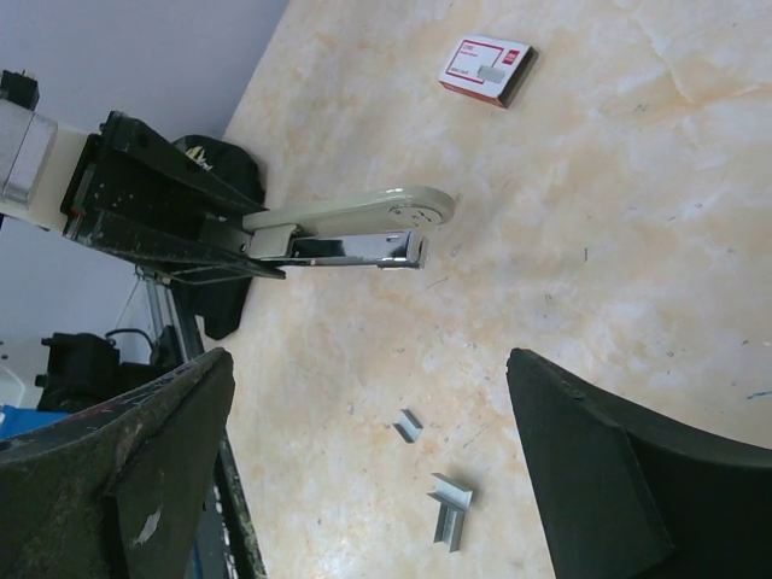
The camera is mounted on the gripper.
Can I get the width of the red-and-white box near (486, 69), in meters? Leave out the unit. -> 0.04
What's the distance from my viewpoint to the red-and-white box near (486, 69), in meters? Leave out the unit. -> 0.32
